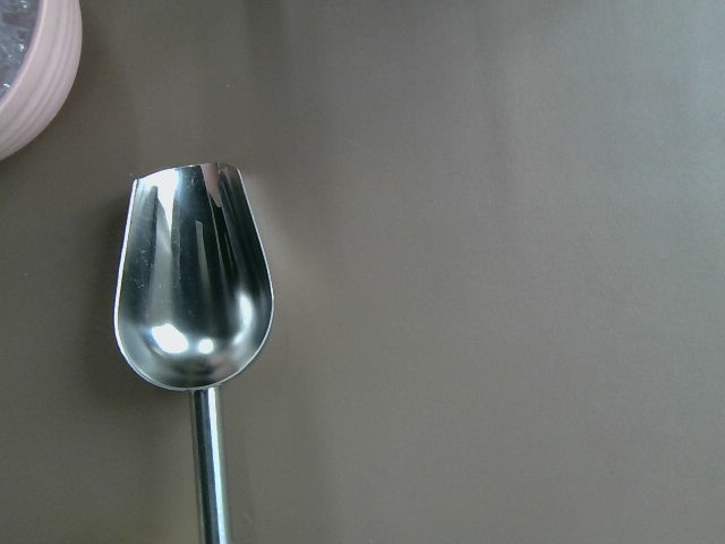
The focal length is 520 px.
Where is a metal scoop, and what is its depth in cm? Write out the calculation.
Location: (194, 288)
Edges: (117, 342), (254, 359)
Span in the image = √((254 − 117)² + (359 − 342)²) = 138 px
Physical span ≈ 8.2 cm
Depth = focal length × physical span / span in the image = 520 × 8.2 / 138 = 30.9 cm
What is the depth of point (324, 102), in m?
0.348
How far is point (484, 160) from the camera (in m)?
0.345
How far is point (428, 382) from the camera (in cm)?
34.6
